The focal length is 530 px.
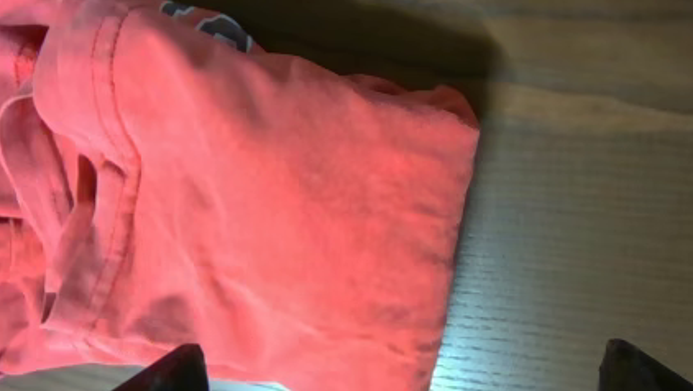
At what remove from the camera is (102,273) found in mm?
229

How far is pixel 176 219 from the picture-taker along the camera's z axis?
20.8 cm

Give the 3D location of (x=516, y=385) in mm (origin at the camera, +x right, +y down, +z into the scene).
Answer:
(80, 89, 244)

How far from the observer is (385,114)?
0.594ft

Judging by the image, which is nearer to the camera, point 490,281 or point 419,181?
point 419,181

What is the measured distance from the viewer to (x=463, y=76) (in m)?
0.22

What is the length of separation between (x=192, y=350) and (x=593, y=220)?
18.4 cm

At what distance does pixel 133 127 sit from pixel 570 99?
0.17 meters

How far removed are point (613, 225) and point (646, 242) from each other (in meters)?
0.02

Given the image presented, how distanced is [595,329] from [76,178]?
230mm

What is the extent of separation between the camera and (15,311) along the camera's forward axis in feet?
0.86

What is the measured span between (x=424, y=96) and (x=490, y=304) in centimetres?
10.1

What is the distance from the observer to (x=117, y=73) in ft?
0.64

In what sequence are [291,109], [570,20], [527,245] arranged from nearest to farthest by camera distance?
[291,109], [570,20], [527,245]

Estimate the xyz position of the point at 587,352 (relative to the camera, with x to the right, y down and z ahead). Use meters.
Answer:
(0.110, 0.071, 0.233)

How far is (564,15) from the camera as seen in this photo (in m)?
0.21

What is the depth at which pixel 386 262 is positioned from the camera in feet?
0.62

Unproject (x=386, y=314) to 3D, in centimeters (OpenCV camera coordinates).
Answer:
(1.5, 4.4, 19.5)

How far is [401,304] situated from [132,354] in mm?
118

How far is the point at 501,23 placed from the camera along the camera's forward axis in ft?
0.70

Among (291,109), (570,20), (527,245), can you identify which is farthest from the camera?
(527,245)

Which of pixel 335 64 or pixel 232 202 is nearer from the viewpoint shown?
pixel 232 202

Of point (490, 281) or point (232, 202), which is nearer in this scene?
point (232, 202)
